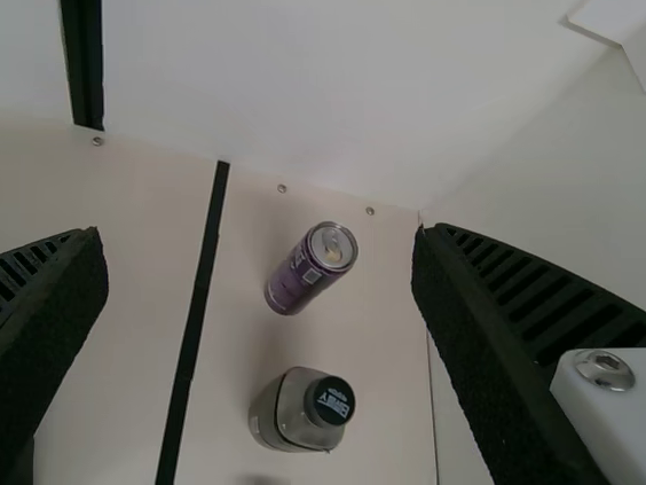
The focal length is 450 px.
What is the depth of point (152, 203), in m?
0.576
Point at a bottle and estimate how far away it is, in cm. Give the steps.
Location: (302, 411)
Edge pixels: (288, 450), (315, 371)
Apparent size = sqrt((315 - 288)^2 + (450 - 371)^2) = 83 px
Actual size: about 7.3 cm
Distance = focal length * actual size / apparent size = 450 * 7.3 / 83 = 39.6 cm
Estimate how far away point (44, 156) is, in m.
0.558
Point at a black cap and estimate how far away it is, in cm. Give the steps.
Location: (330, 396)
Edge pixels: (305, 401), (354, 401)
Apparent size = 354 - 305 = 49 px
Actual size: about 4.1 cm
Distance = focal length * actual size / apparent size = 450 * 4.1 / 49 = 37.7 cm
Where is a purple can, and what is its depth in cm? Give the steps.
Location: (325, 255)
Edge pixels: (292, 250), (328, 287)
Apparent size = sqrt((328 - 292)^2 + (287 - 250)^2) = 52 px
Actual size: about 5.3 cm
Distance = focal length * actual size / apparent size = 450 * 5.3 / 52 = 45.9 cm
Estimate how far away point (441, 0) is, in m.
0.414
